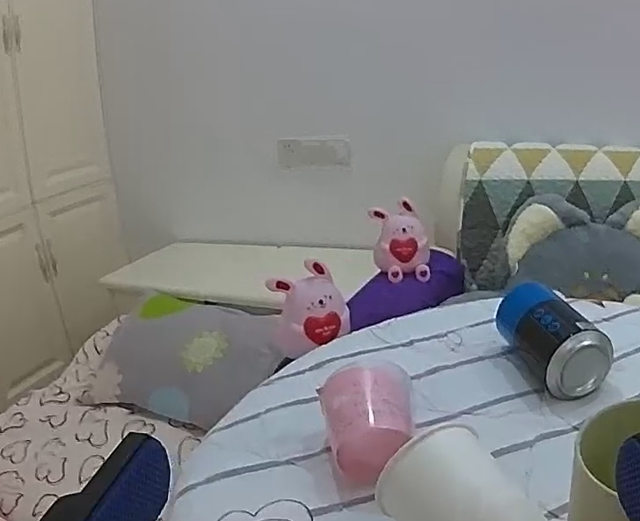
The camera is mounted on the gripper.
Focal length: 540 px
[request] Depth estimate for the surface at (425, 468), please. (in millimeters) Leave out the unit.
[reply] 266
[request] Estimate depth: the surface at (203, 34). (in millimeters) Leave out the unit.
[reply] 1645
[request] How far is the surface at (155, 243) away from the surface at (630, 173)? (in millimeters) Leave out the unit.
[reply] 1691
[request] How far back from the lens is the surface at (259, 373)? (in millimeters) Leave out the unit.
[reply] 1135
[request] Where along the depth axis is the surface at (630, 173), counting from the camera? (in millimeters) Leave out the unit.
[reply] 1041
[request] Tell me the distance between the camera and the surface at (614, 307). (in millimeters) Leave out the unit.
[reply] 537
